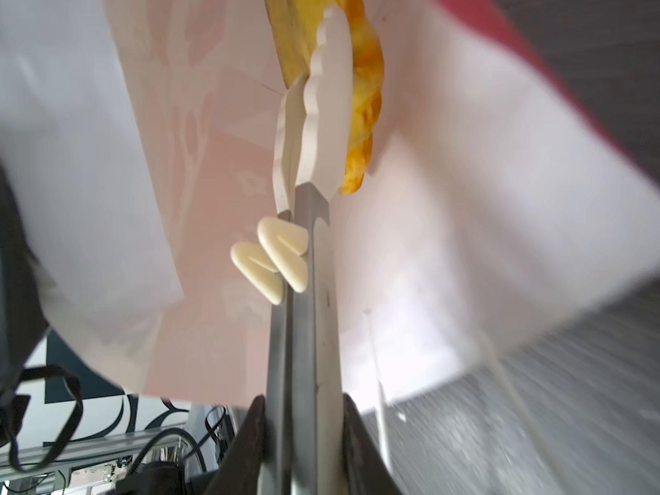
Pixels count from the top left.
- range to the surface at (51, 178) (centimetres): 6.8
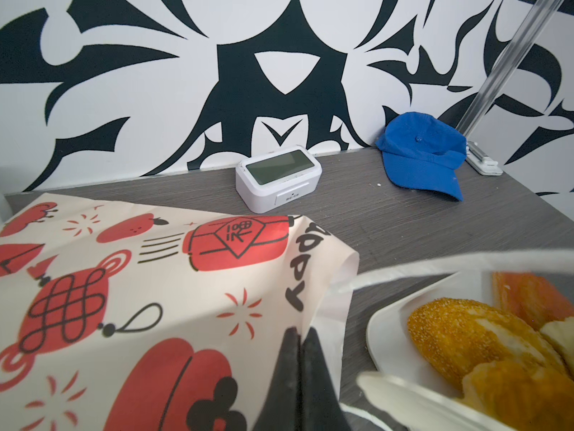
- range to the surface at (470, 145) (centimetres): 60.6
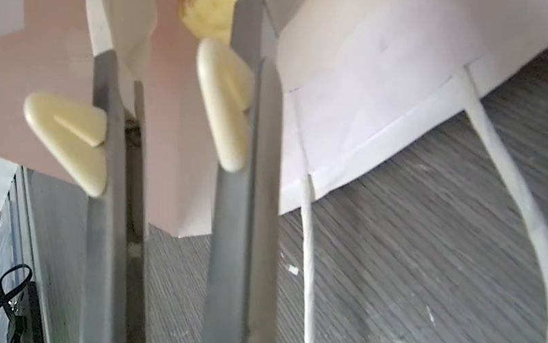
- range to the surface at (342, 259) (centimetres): 20.0
